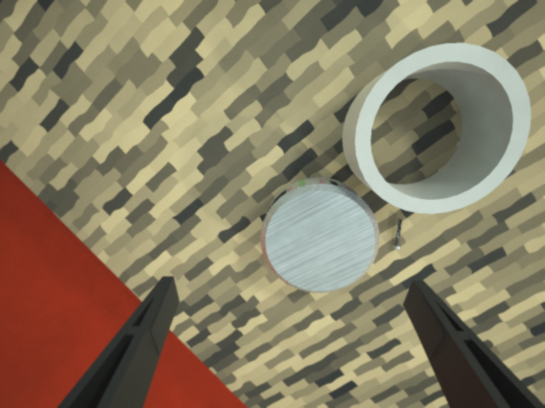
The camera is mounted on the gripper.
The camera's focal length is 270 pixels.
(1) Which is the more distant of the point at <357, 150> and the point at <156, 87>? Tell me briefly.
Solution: Probably the point at <156, 87>.
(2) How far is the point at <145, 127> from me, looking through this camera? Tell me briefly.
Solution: 21.6 cm.
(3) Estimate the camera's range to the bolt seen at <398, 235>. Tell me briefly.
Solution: Its depth is about 21.6 cm.
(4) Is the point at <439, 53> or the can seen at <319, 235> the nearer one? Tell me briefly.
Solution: That's the point at <439, 53>.
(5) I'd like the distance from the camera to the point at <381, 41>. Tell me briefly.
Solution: I'd say 18.5 cm.
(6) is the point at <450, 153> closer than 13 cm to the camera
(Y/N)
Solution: N
